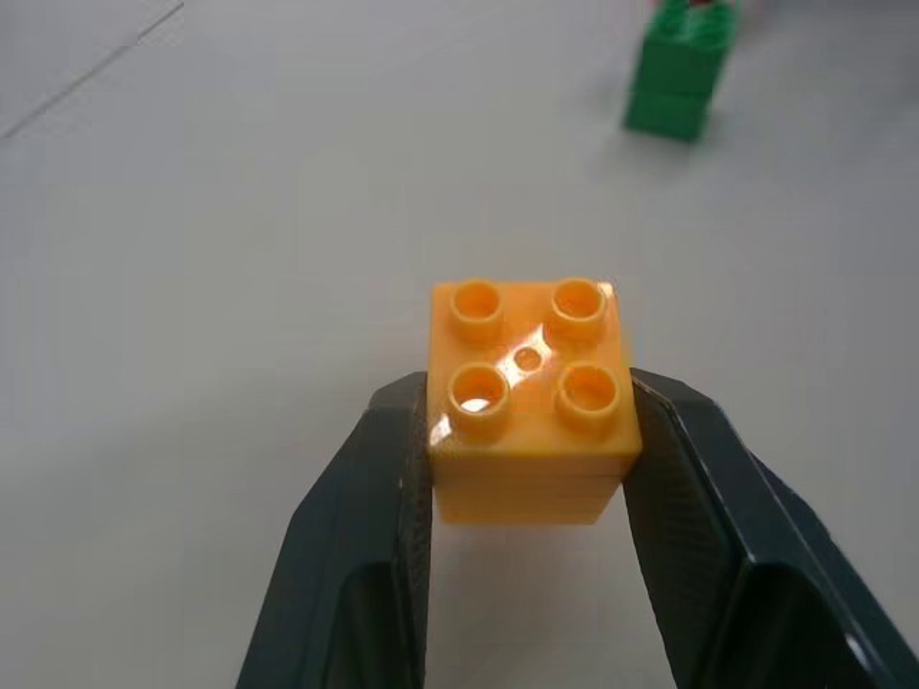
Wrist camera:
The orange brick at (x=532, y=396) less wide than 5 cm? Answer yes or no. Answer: yes
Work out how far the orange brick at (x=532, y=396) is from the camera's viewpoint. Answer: 8.5 cm
